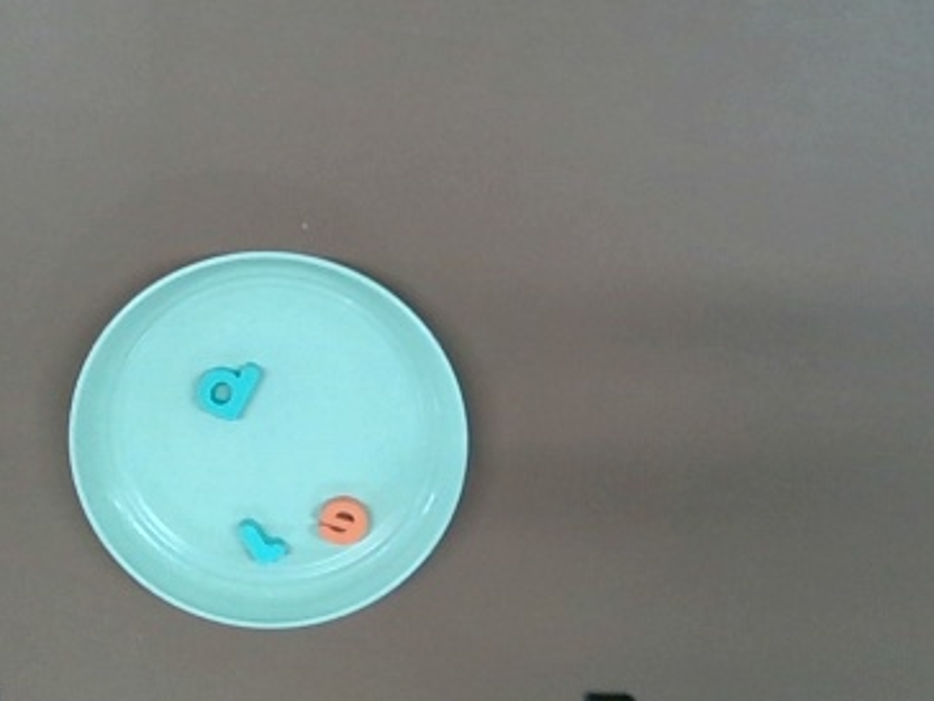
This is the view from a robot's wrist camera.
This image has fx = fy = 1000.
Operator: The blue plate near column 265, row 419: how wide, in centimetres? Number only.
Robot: 19.7
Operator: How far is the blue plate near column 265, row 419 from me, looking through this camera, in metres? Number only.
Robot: 0.514
